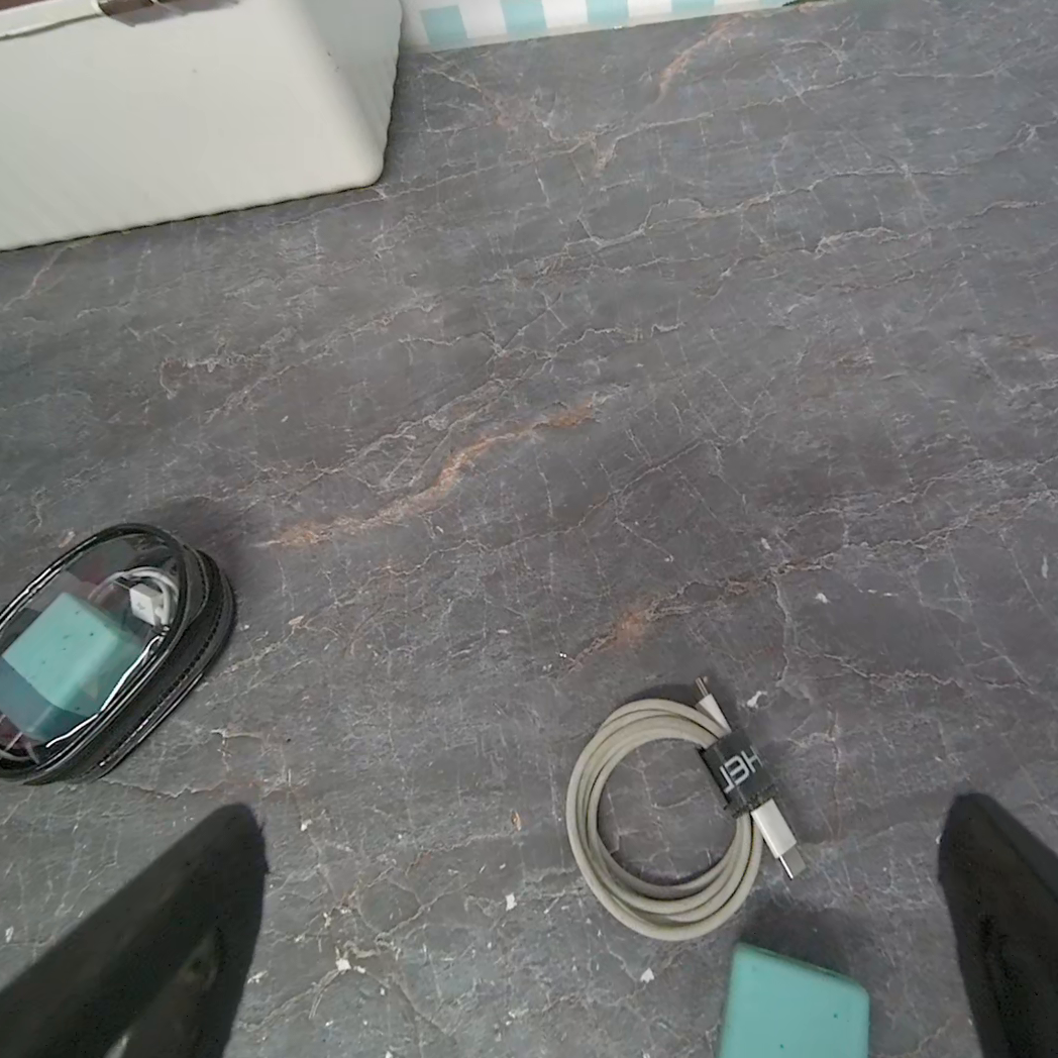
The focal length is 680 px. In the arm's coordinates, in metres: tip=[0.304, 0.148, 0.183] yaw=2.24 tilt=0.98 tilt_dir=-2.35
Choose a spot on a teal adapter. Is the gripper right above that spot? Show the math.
Teal adapter: pixel (788, 1026)
Where the gripper would land: (676, 870)
Gap right in the picture ≈ 0.033 m
Gap up in the picture ≈ -0.037 m
Picture right, in the arm's axes = (cos(yaw), sin(yaw)) = (cos(2.24), sin(2.24)) = (-0.620, 0.784)
Picture up, in the arm's axes = (-sin(yaw), cos(yaw)) = (-0.784, -0.620)
Move = gap right * picture right + gap up * picture up = 0.033 * (-0.620, 0.784) + (-0.037) * (-0.784, -0.620) = (0.009, 0.049) m
New position = tip + move = (0.304, 0.148) + (0.009, 0.049) = (0.313, 0.197) m
Length of the move = sqrt(0.009^2 + 0.049^2) = 0.050 m
Lined up (within 0.02 m)? 0.050 >= 0.02, so no
